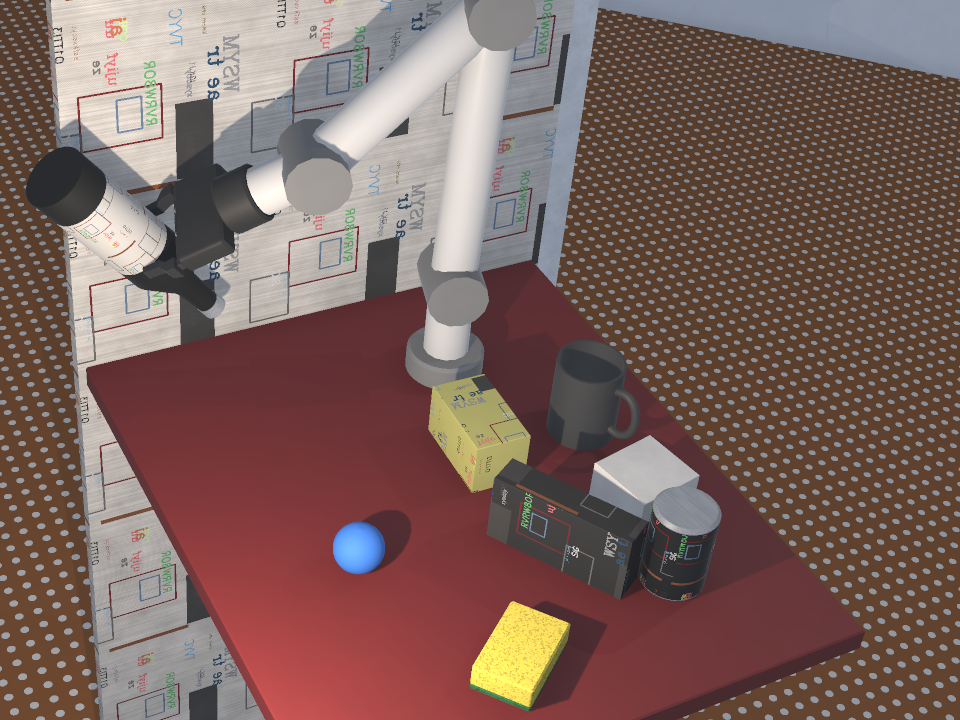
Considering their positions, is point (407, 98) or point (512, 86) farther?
point (512, 86)

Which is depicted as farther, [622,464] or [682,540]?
[622,464]

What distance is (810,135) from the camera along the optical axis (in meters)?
4.36

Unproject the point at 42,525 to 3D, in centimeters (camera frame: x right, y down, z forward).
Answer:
(-78.9, 29.9, 302.2)

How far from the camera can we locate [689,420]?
3421mm

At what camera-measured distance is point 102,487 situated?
2182 mm

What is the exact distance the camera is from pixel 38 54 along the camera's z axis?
14.145 feet

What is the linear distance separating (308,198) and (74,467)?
150.0 centimetres

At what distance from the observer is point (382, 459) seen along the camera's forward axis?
1.97 m

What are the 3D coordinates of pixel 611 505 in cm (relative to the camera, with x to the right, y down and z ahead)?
(14.3, 15.8, 181.7)

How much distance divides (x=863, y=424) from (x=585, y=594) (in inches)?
69.70

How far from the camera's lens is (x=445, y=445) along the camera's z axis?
1.98 meters

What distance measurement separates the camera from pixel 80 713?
8.880 ft

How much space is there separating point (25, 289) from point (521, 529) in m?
2.00

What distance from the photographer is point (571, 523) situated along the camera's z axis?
1.81 meters

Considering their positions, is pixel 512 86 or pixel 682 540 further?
pixel 512 86

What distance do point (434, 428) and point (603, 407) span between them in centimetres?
20.3

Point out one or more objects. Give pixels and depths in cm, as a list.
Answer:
- mug (588,403): 196.9 cm
- box (566,528): 181.5 cm
